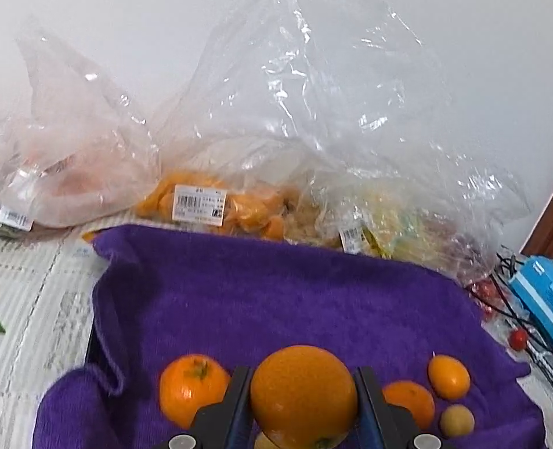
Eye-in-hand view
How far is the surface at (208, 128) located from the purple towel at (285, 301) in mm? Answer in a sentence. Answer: The surface at (208, 128) and the purple towel at (285, 301) sit about 161 millimeters from each other.
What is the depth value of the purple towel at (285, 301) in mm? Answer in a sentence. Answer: Measured from the camera, the purple towel at (285, 301) is 306 millimeters away.
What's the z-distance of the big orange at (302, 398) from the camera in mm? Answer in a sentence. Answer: As far as I can tell, the big orange at (302, 398) is 88 millimeters from the camera.
